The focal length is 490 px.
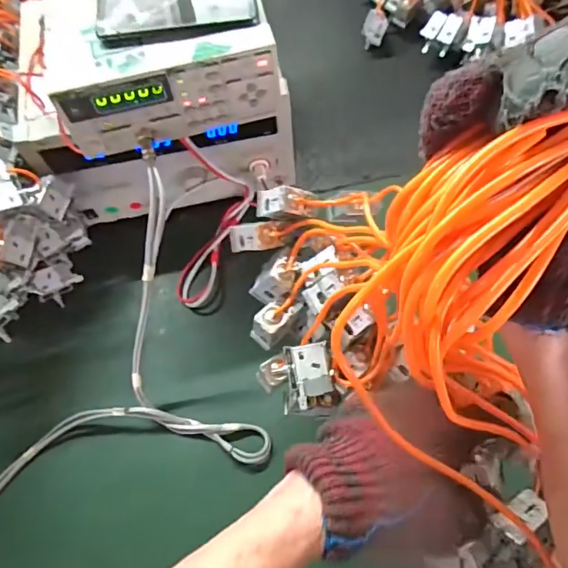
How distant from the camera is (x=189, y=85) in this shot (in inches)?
18.87

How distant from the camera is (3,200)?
0.53 metres

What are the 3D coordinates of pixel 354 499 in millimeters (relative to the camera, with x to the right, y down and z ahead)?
(39, 118, 261)

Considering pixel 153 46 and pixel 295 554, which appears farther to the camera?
pixel 153 46

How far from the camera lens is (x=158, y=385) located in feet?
1.99

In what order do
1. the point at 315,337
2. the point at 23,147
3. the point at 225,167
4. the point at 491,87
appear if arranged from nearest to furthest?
the point at 491,87 → the point at 315,337 → the point at 23,147 → the point at 225,167

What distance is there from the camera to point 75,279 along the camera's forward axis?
62.8cm

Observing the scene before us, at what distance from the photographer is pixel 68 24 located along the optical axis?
0.50 m

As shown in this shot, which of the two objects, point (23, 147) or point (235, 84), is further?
point (23, 147)

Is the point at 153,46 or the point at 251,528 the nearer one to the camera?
the point at 251,528

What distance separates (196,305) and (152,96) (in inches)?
10.13

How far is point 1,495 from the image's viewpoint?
1.785 ft

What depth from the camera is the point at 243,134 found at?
2.039ft

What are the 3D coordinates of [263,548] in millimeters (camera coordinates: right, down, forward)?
(-11, 145, 263)

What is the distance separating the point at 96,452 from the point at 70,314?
0.18 metres

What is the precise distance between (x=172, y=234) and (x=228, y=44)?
28.8cm

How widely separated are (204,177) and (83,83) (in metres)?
0.22

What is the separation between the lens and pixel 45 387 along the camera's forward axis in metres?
0.62

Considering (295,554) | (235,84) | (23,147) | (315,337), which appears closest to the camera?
(295,554)

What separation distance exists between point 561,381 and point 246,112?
415 millimetres

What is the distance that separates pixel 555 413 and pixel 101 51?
48.2 cm

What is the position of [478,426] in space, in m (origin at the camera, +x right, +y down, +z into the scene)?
(0.100, 0.073, 0.243)

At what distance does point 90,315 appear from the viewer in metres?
0.65
